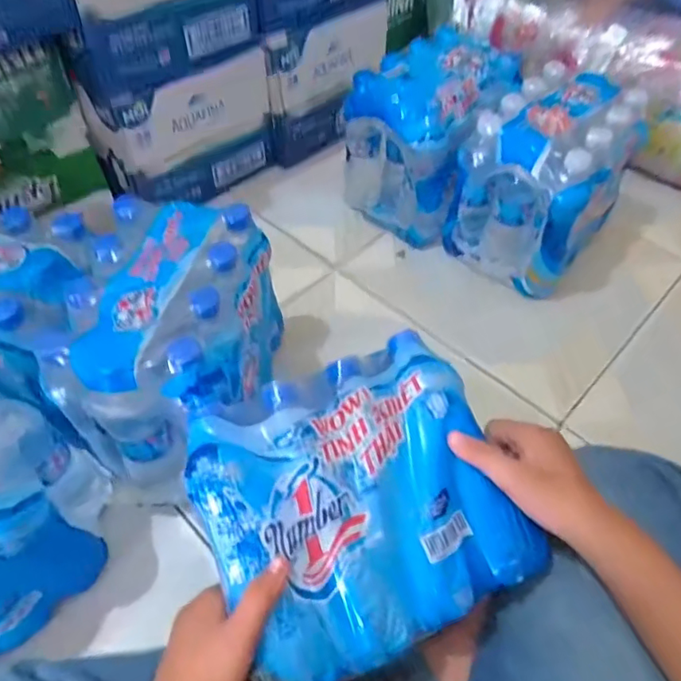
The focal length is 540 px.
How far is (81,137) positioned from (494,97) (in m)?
0.605

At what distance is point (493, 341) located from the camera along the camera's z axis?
0.878 m

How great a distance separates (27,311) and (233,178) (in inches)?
19.97

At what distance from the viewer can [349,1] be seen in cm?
91.8

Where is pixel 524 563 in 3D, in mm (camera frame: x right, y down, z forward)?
(146, 176, 430)

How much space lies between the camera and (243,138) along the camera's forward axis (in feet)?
3.030

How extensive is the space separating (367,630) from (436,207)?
612mm

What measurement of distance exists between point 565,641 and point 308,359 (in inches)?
17.71

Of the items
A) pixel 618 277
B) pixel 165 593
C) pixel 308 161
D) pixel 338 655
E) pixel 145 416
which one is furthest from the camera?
pixel 308 161

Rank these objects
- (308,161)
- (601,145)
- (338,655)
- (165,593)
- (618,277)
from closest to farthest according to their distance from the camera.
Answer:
1. (338,655)
2. (165,593)
3. (601,145)
4. (618,277)
5. (308,161)

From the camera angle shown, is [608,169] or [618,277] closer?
[608,169]

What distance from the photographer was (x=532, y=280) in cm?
78.1

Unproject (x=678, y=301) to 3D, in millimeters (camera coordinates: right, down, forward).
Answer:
(502, -57, 807)

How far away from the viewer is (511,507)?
0.431 m

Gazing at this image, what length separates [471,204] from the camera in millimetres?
782

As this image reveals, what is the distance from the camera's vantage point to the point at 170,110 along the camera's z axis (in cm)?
80.2

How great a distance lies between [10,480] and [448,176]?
2.154ft

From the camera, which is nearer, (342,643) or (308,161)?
(342,643)

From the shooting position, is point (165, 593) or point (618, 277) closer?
point (165, 593)

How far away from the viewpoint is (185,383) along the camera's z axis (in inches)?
19.03

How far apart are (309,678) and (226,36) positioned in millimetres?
812

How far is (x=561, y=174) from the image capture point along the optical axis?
0.671m

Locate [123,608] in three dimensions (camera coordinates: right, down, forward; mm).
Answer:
(-227, 280, 569)
